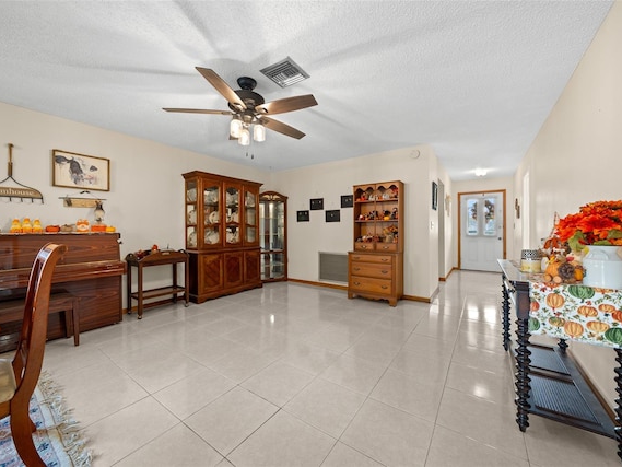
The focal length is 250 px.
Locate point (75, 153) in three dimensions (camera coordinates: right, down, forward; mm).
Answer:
(-3054, -1038, 3284)

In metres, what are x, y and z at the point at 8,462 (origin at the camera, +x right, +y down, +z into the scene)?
(-1.60, 1.21, 1.34)

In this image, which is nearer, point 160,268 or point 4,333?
point 4,333

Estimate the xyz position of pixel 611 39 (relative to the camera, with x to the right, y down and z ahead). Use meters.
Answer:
(1.90, -1.22, 1.59)

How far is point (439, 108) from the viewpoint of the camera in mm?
2910

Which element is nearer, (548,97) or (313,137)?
(548,97)

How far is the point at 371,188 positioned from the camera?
180 inches

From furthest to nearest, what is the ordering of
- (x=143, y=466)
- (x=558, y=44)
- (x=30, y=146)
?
(x=30, y=146), (x=558, y=44), (x=143, y=466)

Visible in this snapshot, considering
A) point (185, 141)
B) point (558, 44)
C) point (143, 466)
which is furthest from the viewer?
point (185, 141)

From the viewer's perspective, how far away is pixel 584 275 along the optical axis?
1.44 m

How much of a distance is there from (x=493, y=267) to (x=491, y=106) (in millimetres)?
5343

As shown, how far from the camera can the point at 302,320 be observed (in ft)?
11.0

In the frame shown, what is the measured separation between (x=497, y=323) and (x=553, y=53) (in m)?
2.90

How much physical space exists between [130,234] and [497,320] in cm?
531

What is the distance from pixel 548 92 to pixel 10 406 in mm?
4617

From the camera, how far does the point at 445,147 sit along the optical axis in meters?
4.29

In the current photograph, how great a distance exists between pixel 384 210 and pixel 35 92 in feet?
15.6

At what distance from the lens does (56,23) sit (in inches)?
68.0

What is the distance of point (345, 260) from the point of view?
5.13 meters

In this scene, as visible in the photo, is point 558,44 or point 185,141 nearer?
point 558,44

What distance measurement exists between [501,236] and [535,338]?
453cm

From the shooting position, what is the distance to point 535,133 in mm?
3637

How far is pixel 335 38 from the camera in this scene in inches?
71.9
